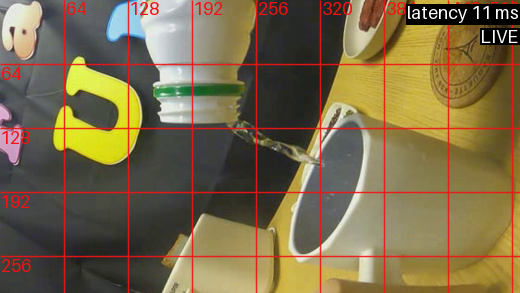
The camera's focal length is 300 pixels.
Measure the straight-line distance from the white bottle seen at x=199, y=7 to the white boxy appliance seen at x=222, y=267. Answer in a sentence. They're about 44.8 cm apart.
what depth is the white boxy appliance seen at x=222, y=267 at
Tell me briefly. 44.3 cm or so.
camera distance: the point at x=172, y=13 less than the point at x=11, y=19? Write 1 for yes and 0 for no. 1
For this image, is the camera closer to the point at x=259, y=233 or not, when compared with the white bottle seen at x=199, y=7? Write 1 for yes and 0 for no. 0
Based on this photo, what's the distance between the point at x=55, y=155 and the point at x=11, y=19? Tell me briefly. Estimated: 51.5 cm.
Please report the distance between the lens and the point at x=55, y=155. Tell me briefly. Roughly 72.7 cm.
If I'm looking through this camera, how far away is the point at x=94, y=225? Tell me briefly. Roughly 76.9 cm from the viewpoint.
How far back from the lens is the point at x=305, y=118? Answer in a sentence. It's about 71.1 cm away.
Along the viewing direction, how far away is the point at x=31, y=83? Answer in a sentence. Its depth is about 67.3 cm.
